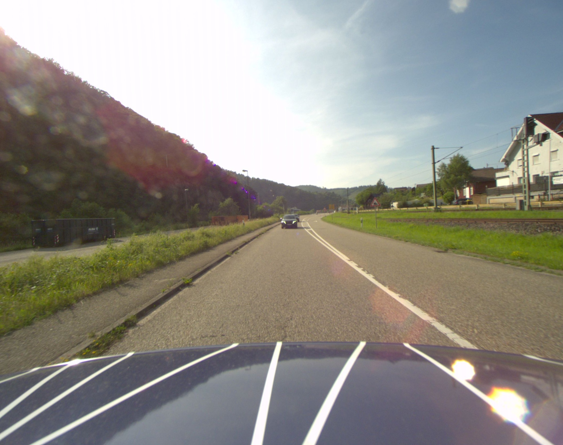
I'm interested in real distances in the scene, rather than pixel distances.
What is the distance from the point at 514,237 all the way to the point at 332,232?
13374 millimetres

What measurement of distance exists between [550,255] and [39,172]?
370 feet

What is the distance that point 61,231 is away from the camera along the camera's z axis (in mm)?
22967

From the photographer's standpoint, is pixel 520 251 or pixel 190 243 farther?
pixel 190 243

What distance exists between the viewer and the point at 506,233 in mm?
11484

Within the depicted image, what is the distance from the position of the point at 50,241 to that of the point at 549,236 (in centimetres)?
3399

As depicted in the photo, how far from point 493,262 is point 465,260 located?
2.82 ft

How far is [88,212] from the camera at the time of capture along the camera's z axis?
4066 centimetres

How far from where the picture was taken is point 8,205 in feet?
196

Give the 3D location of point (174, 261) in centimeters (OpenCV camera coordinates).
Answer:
(-364, 132, 840)

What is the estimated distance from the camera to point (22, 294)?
178 inches

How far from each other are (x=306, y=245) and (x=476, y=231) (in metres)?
9.00

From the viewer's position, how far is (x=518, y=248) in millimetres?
9493

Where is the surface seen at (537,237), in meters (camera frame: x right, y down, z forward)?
(10.21, 0.59, 9.96)

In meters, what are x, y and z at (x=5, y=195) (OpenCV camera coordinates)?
(-74.18, -7.20, 65.68)

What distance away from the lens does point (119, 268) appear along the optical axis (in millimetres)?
5768

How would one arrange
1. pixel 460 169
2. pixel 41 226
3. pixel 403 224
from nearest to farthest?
pixel 403 224 → pixel 41 226 → pixel 460 169

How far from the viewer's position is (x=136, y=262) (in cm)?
707

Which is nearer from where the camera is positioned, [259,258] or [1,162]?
[259,258]

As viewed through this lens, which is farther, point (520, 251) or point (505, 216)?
point (505, 216)

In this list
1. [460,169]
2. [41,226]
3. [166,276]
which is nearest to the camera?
[166,276]

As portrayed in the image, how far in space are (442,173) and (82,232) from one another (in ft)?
216

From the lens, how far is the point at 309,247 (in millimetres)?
12797
